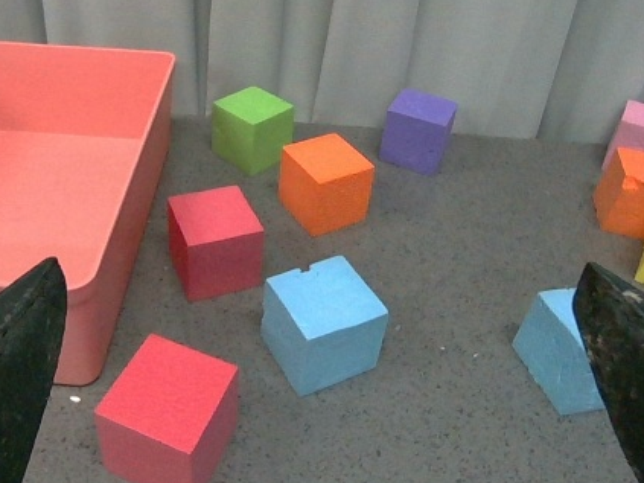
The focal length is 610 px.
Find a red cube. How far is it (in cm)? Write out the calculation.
Location: (166, 413)
Opposite edges: (134, 481), (198, 352)
Apparent size = sqrt((198 - 134)^2 + (481 - 352)^2) = 144 px
True size: about 7.9 cm
Distance from the camera = focal length * true size / apparent size = 610 * 7.9 / 144 = 33.5 cm
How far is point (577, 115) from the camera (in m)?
0.706
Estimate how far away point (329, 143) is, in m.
0.562
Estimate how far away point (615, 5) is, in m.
0.634
